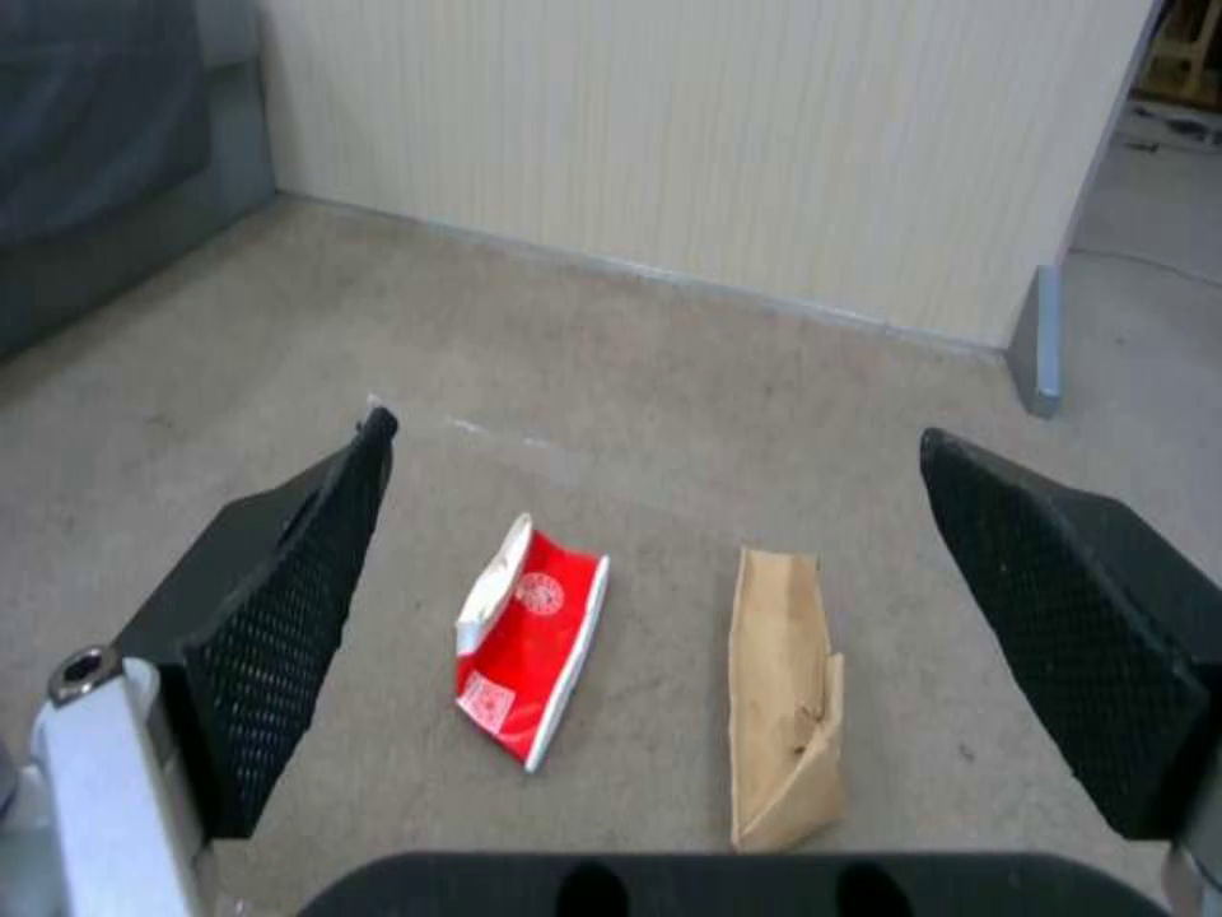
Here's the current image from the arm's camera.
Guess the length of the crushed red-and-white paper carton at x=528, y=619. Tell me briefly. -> Maybe 5.8 inches.
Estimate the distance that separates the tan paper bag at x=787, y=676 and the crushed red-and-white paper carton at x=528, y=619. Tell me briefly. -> Looks like 7.9 inches.
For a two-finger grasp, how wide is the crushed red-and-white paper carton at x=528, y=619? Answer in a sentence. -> I'd estimate 3.9 inches.
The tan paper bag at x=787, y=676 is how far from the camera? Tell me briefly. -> Roughly 18.0 inches from the viewpoint.
